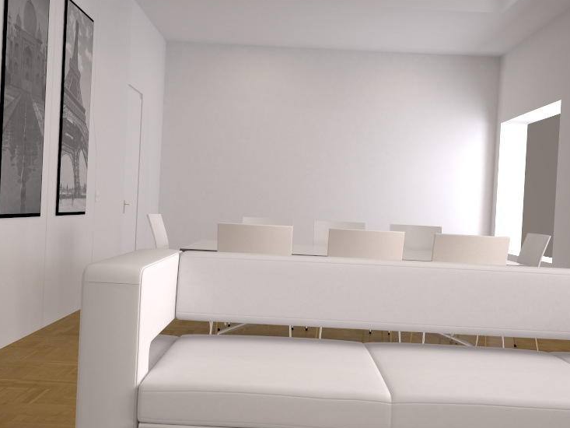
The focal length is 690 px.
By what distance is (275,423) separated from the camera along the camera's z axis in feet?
6.65

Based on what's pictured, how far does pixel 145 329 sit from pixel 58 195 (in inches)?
150

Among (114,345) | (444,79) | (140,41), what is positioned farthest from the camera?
(444,79)

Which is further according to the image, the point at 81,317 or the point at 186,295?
the point at 186,295

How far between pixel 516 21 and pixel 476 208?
122 inches

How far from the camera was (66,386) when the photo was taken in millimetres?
3788

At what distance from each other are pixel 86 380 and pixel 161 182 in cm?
887

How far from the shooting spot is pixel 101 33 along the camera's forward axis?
6.62m

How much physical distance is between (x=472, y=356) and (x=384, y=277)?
1.43 ft

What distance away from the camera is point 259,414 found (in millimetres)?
2026

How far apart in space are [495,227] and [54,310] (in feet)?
23.1

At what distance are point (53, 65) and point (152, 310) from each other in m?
3.75

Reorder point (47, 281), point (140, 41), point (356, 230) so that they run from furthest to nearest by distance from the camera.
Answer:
point (140, 41) > point (47, 281) > point (356, 230)

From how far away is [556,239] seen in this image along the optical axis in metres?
8.07

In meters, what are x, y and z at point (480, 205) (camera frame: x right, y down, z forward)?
(3.03, -0.13, 10.72)

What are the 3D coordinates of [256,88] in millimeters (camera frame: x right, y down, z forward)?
(-447, -1951, 10721)

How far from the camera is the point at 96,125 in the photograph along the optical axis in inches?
259

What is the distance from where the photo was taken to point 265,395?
2.03 m

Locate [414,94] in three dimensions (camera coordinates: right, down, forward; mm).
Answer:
(2013, -1850, 10703)

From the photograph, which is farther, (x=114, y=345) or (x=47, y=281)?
(x=47, y=281)

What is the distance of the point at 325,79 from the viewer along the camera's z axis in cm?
1071

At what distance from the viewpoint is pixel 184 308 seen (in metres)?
2.65

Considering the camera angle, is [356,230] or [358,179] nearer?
[356,230]
